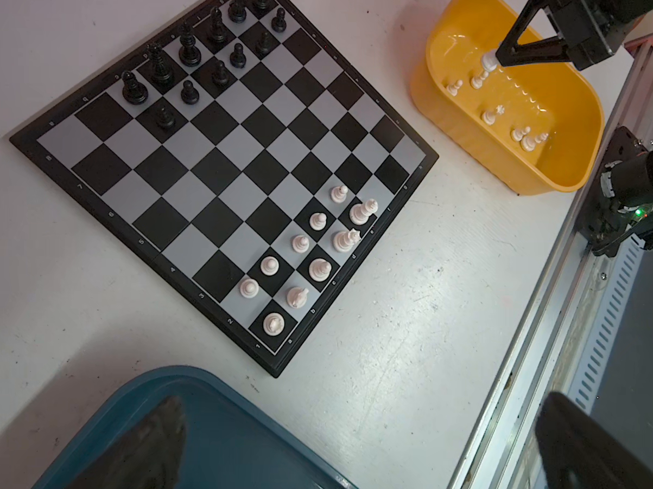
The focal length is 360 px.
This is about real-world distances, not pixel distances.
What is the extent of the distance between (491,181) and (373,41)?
8.71 inches

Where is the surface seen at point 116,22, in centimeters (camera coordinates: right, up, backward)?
(-20.1, 20.3, -35.6)

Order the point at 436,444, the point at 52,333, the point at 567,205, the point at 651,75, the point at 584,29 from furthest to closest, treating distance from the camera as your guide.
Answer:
the point at 651,75
the point at 567,205
the point at 436,444
the point at 52,333
the point at 584,29

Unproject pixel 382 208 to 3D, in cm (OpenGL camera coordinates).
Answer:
(6.1, 3.7, -38.1)

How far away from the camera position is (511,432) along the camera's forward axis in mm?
403

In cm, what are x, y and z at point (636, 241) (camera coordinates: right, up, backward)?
(45.3, 0.5, -49.3)

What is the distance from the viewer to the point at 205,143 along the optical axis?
346mm

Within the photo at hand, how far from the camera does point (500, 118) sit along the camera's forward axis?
456mm

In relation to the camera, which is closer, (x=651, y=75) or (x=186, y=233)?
(x=186, y=233)

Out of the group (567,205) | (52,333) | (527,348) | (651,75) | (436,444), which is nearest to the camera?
(52,333)

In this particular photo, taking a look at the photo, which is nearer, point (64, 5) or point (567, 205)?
point (64, 5)

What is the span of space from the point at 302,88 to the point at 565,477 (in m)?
0.369

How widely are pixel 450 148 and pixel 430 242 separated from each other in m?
0.117

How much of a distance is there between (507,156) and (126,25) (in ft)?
1.367

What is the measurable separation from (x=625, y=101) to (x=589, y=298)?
0.322 meters

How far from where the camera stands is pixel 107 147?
0.325 metres

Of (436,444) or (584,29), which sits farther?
(436,444)

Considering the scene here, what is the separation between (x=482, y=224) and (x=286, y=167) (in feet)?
0.804

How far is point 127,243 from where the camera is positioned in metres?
0.321

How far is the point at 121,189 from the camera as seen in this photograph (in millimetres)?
324

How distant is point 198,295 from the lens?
32.8cm

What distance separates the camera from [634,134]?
1.716 feet

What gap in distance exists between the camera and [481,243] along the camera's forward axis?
1.400ft
